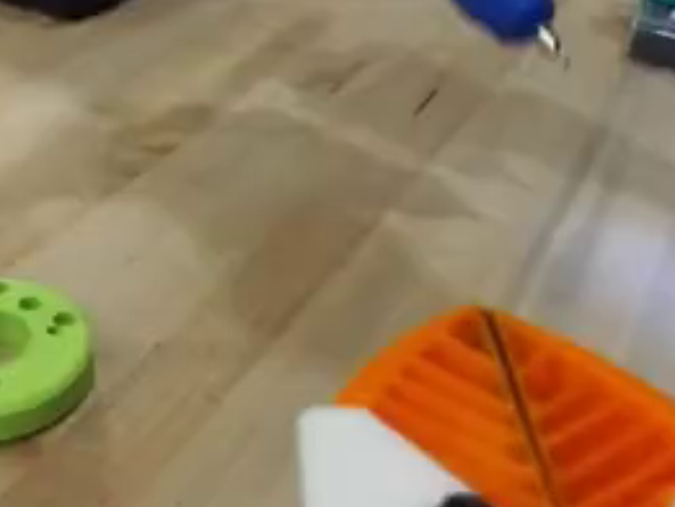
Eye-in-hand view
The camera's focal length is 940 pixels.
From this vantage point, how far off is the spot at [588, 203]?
Approximately 595 millimetres
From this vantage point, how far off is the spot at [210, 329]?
Approximately 443 millimetres
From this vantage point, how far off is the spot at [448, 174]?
Approximately 599 millimetres
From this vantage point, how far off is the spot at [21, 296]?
Approximately 411 millimetres
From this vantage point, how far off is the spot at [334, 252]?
Approximately 511 millimetres
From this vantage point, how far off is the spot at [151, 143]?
Approximately 583 millimetres
